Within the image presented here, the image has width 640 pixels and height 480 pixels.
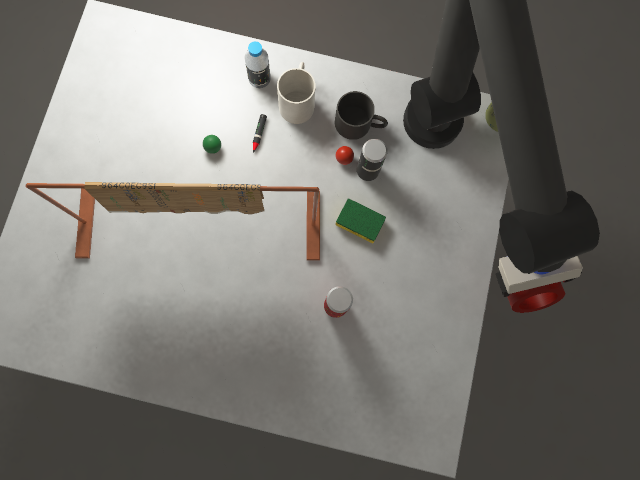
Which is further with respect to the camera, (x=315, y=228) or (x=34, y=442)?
(x=34, y=442)

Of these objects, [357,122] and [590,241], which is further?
[357,122]

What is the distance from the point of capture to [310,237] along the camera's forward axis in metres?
1.277

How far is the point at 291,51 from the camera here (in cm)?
138.2

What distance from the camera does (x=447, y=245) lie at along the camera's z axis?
4.252 feet

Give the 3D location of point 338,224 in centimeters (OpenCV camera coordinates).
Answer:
(4.1, -3.5, 127.6)

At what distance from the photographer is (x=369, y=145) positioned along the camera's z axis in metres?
1.197

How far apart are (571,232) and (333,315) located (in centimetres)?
51.0

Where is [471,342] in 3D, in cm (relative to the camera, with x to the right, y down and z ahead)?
(33.2, 22.5, 125.3)

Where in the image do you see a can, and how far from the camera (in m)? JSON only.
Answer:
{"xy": [338, 301], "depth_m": 1.127}

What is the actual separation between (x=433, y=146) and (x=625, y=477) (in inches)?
52.05

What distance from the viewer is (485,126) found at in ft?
4.459

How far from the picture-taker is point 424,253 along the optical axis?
50.80 inches

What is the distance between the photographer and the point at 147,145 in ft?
4.332

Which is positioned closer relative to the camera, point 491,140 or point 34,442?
point 491,140

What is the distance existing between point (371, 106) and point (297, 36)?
969mm

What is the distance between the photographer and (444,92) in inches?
45.60

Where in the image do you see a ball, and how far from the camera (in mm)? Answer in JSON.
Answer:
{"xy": [344, 155], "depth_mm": 1288}

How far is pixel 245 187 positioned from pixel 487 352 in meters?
1.227
